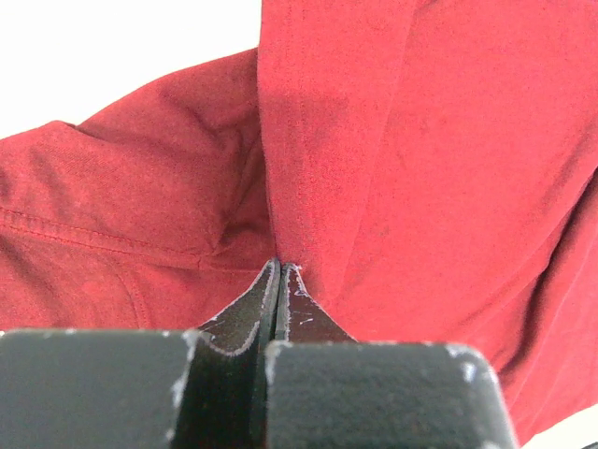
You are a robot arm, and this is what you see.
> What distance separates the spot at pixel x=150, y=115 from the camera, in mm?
175
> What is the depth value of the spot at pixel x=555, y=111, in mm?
296
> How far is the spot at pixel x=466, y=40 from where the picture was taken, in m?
0.246
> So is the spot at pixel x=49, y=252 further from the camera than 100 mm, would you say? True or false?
True.
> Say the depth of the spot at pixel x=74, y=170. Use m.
0.169
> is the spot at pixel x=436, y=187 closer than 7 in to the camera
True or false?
False.
